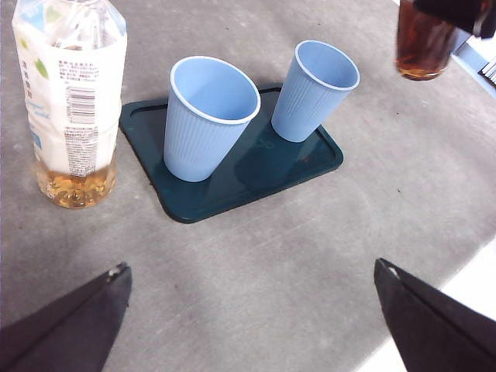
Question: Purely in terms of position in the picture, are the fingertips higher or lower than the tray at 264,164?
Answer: The fingertips are lower in the picture.

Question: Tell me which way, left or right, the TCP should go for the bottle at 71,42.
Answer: Left.

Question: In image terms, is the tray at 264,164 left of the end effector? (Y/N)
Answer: N

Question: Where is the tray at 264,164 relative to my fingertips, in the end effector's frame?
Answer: The gripper should go 1.3 centimeters right, 5.7 centimeters down and 31.5 centimeters forward.

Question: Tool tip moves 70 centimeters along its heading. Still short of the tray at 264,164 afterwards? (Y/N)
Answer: N

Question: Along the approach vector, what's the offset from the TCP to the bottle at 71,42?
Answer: That'd be 10.9 centimeters.

